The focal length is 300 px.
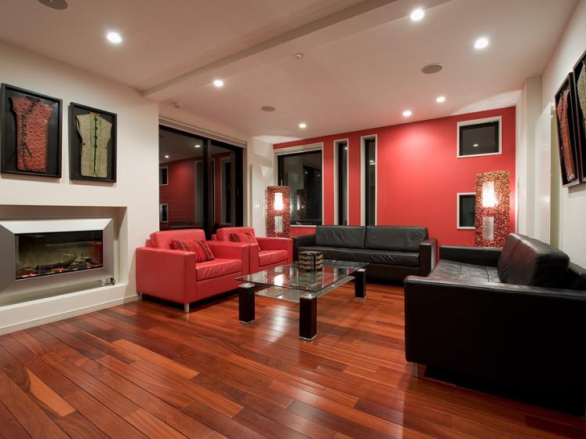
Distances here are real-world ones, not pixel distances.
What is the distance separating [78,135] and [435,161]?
17.4ft

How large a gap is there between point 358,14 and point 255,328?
2.86m

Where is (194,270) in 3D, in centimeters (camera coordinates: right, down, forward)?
(-113, 58, 336)

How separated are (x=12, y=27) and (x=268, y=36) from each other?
7.39ft

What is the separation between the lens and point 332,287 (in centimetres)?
282

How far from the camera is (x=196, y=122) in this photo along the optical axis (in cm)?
510

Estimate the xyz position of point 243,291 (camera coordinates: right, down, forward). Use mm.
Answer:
(-500, 724, 2982)

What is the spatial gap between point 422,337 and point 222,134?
194 inches

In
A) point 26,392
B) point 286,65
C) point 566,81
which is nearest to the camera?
point 26,392

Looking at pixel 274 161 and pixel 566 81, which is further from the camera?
pixel 274 161

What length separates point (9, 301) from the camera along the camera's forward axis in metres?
3.01

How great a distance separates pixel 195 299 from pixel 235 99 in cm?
287

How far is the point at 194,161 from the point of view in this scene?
5513mm

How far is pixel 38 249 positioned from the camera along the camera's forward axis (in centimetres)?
320

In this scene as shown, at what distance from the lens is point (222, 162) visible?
6249mm

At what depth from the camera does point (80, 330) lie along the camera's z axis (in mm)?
2854

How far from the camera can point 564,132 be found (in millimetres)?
2552

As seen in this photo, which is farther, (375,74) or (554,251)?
(375,74)

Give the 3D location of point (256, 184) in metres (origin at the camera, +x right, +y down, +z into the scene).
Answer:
(-0.80, -0.76, 6.39)

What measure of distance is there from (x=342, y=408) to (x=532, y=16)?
11.3 ft

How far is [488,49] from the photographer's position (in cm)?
305

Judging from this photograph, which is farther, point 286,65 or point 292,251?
point 292,251

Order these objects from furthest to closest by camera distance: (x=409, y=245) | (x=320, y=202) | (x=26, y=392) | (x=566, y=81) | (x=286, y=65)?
1. (x=320, y=202)
2. (x=409, y=245)
3. (x=286, y=65)
4. (x=566, y=81)
5. (x=26, y=392)
